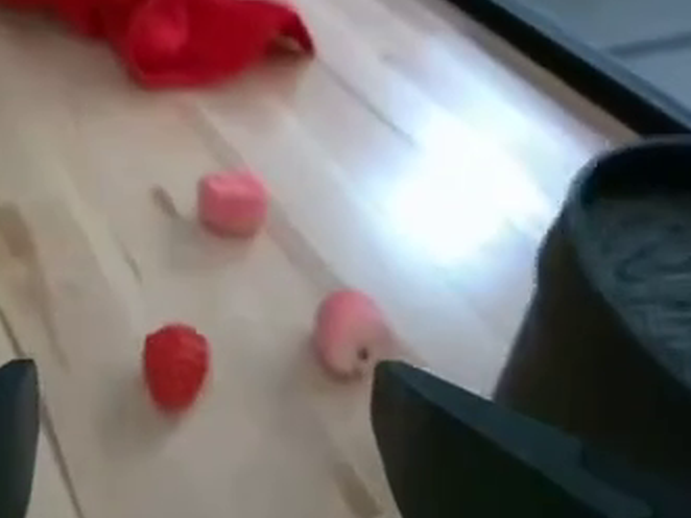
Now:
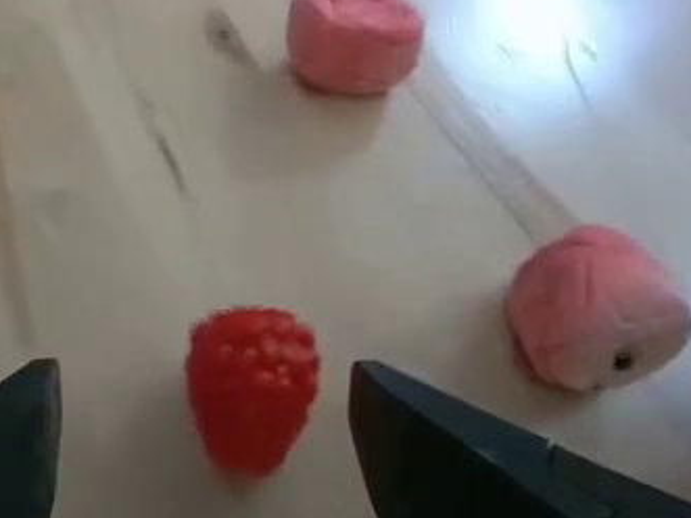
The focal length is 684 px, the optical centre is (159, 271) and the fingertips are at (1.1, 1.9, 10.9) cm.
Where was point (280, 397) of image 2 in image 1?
[190, 369]
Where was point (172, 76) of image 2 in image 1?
[134, 223]
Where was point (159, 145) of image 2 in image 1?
[127, 258]
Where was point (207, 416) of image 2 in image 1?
[152, 381]
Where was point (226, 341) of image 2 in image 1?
[162, 342]
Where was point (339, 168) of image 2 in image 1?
[226, 272]
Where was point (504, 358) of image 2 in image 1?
[312, 361]
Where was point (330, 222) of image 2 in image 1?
[221, 297]
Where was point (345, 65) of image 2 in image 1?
[226, 214]
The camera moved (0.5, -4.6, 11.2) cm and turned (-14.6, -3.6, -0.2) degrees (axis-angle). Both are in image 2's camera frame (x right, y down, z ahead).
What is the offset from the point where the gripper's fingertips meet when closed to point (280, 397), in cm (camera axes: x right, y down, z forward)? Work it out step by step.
Same point in image 1: (190, 369)
Lens distortion: small
With the camera's turn undone = (190, 369) rotated by (14.6, 3.6, 0.2) degrees = (233, 194)
Parallax in y = 194 - 397 = -203 px
Pixels from centre = 194 - 271 = -77 px
Depth = (focal length · move down - pixels from centre · move ahead) / parallax = (684 · (-4.6) - (-77) · 11.2) / (-203) = (-3146.4 - (-862.4)) / (-203) = -2284 / (-203) = 11.3 cm
Right of the camera = (x - centre x) · depth / focal length = (280 - 159) · 11.3 / 684 = 2.0 cm
Down from the camera = (y - centre y) · depth / focal length = (397 - 271) · 11.3 / 684 = 2.1 cm
From the fingertips = (right, down, depth) - fingertips = (2.0, 2.1, 11.3) - (1.1, 1.9, 10.9) = (0.9, 0.2, 0.4) cm
Is that point where the fingertips would close? yes
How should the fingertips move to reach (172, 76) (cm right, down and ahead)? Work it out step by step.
Same point in image 1: (134, 223)
Lens distortion: small
With the camera's turn undone = (134, 223) rotated by (14.6, 3.6, 0.2) degrees = (178, 41)
Parallax in y = 41 - 76 = -35 px
Pixels from centre = 41 - 271 = -230 px
Depth = (focal length · move down - pixels from centre · move ahead) / parallax = (684 · (-4.6) - (-230) · 11.2) / (-35) = (-3146.4 - (-2576)) / (-35) = -570.4 / (-35) = 16.3 cm
Right of the camera = (x - centre x) · depth / focal length = (172 - 159) · 16.3 / 684 = 0.3 cm
Down from the camera = (y - centre y) · depth / focal length = (76 - 271) · 16.3 / 684 = -4.6 cm
From the fingertips = (right, down, depth) - fingertips = (0.3, -4.6, 16.3) - (1.1, 1.9, 10.9) = (-0.8, -6.5, 5.4) cm
Is that point where the fingertips would close? no
